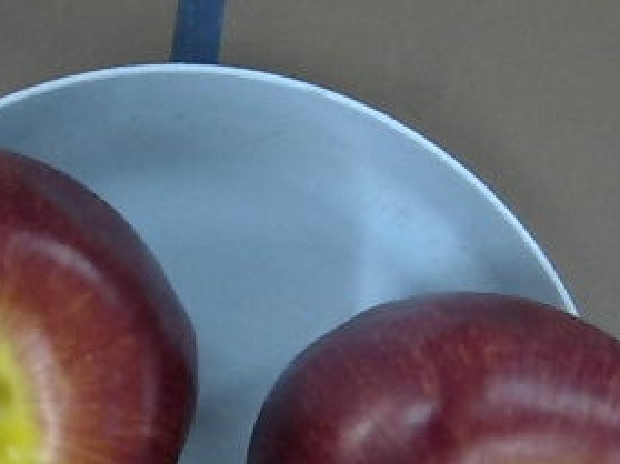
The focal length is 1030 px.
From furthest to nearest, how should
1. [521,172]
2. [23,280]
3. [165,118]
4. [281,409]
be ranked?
[521,172] > [165,118] > [281,409] > [23,280]

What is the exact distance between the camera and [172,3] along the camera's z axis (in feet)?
0.732

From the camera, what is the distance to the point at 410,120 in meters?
0.232

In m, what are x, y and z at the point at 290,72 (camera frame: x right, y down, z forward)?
(-0.005, -0.034, 0.227)

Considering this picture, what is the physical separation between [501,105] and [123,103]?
0.275 ft

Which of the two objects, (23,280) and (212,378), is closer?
(23,280)

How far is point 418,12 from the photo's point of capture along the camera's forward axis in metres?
0.232

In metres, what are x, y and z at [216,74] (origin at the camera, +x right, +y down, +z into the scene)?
(-0.018, -0.031, 0.205)

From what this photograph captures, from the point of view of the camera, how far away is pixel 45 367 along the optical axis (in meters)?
0.152

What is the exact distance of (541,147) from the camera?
237 mm

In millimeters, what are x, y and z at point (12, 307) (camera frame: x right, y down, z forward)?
(-44, 11, 151)

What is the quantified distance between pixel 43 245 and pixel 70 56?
77 millimetres

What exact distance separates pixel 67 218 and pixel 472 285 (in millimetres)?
97

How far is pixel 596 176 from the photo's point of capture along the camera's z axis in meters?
0.240

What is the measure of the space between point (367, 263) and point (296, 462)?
0.061 metres

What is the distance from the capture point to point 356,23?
0.754 ft

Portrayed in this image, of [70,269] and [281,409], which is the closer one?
[70,269]

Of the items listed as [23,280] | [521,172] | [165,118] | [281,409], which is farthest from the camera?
[521,172]

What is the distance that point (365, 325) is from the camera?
0.611 ft

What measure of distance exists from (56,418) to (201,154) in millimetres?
76

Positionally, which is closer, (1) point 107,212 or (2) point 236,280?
(1) point 107,212

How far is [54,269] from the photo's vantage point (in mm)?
153
